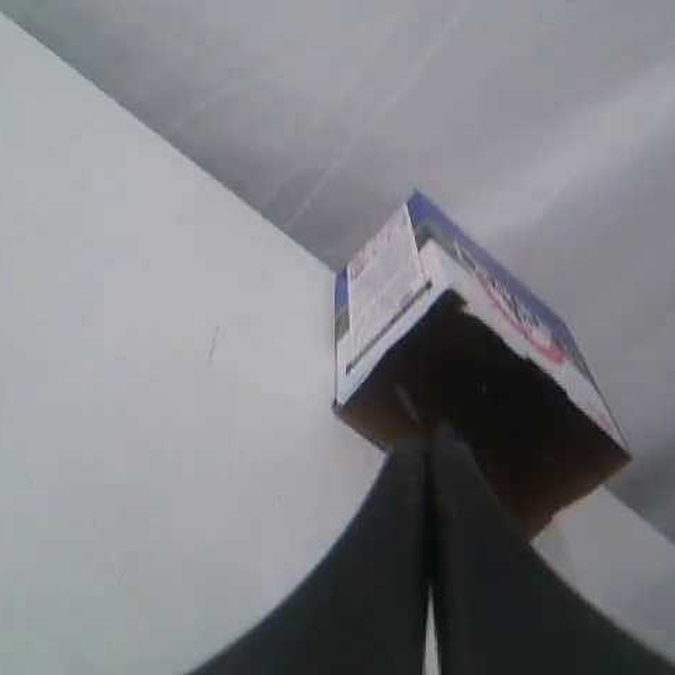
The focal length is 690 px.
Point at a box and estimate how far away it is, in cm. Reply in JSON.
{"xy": [463, 364], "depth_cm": 54.2}
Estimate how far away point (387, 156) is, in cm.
76.7
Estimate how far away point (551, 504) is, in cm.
62.4
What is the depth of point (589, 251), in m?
0.83
